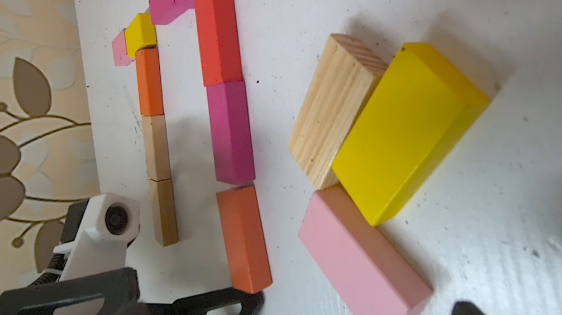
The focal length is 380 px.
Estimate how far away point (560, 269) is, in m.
0.107
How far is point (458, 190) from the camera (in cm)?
12.8
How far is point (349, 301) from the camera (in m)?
0.157
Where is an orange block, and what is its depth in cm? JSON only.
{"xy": [242, 241], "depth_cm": 22.7}
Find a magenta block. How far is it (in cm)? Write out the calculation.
Location: (231, 132)
Edges: (225, 83), (236, 185)
Apparent size = sqrt((236 - 225)**2 + (185 - 83)**2) = 103 px
Physical size ~ 5.8 cm
Depth = focal length * physical size / apparent size = 380 * 5.8 / 103 = 21.4 cm
